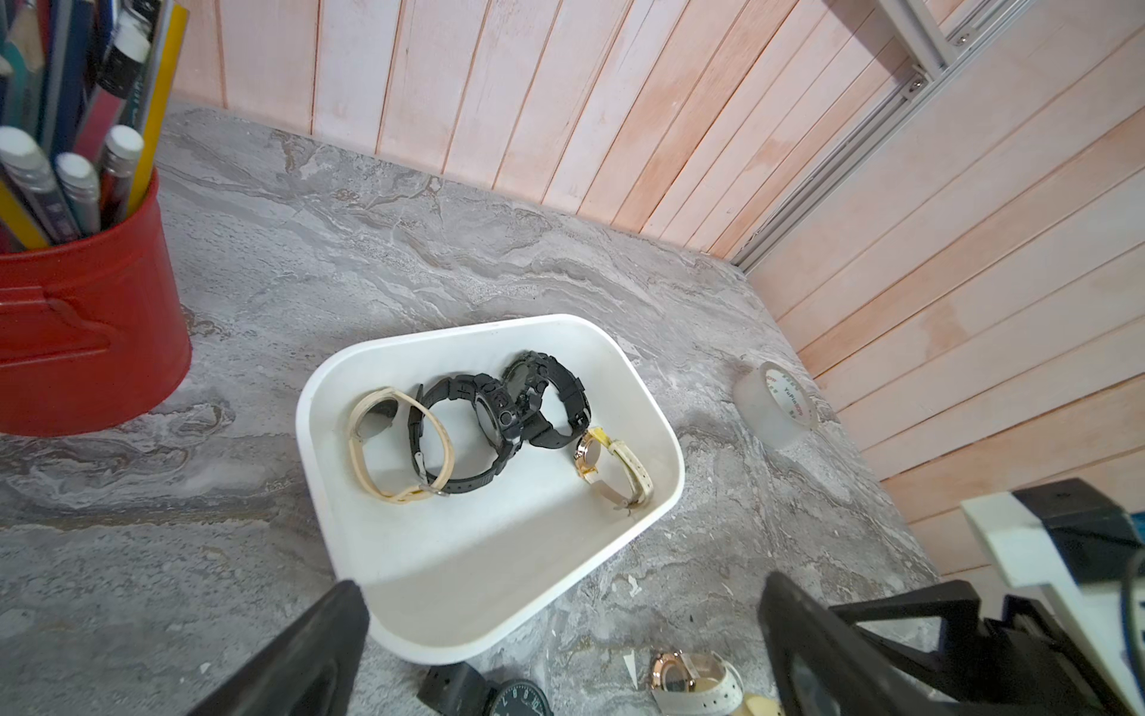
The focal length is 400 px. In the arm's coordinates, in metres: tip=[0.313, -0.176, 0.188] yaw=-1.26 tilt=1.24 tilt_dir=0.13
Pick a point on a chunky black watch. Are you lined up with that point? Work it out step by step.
Chunky black watch: at (455, 692)
Where the gripper would land, going straight down: (440, 661)
Gap right in the image ≈ 0.017 m
Gap up in the image ≈ -0.006 m
Image right, in the arm's axes = (cos(yaw), sin(yaw)) = (cos(-1.26), sin(-1.26)) = (0.306, -0.952)
Image up, in the arm's axes = (-sin(yaw), cos(yaw)) = (0.952, 0.306)
Move = gap right · image right + gap up · image up = 0.017 · (0.306, -0.952) + (-0.006) · (0.952, 0.306) = (-0.001, -0.018) m
Target = tip + move = (0.313, -0.176) + (-0.001, -0.018) = (0.312, -0.194) m
Distance to move = √((-0.001)² + (-0.018)²) = 0.018 m
Lined up (within 0.02 m)? 0.018 < 0.02, so yes
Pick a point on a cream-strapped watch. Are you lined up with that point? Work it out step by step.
Cream-strapped watch: at (594, 438)
Where the gripper would land, going straight down: (440, 661)
Gap right in the image ≈ 0.102 m
Gap up in the image ≈ 0.149 m
Image right, in the arm's axes = (cos(yaw), sin(yaw)) = (cos(-1.26), sin(-1.26)) = (0.306, -0.952)
Image up, in the arm's axes = (-sin(yaw), cos(yaw)) = (0.952, 0.306)
Move = gap right · image right + gap up · image up = 0.102 · (0.306, -0.952) + 0.149 · (0.952, 0.306) = (0.173, -0.052) m
Target = tip + move = (0.313, -0.176) + (0.173, -0.052) = (0.486, -0.228) m
Distance to move = √(0.173² + (-0.052)²) = 0.181 m
Lined up (within 0.02 m)? 0.181 ≥ 0.02, so no
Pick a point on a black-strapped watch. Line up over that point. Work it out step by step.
Black-strapped watch: at (534, 369)
Where the gripper would land, going straight down: (440, 661)
Gap right in the image ≈ 0.036 m
Gap up in the image ≈ 0.171 m
Image right, in the arm's axes = (cos(yaw), sin(yaw)) = (cos(-1.26), sin(-1.26)) = (0.306, -0.952)
Image up, in the arm's axes = (-sin(yaw), cos(yaw)) = (0.952, 0.306)
Move = gap right · image right + gap up · image up = 0.036 · (0.306, -0.952) + 0.171 · (0.952, 0.306) = (0.174, 0.018) m
Target = tip + move = (0.313, -0.176) + (0.174, 0.018) = (0.487, -0.158) m
Distance to move = √(0.174² + 0.018²) = 0.175 m
Already lined up (within 0.02 m)? 0.175 ≥ 0.02, so no
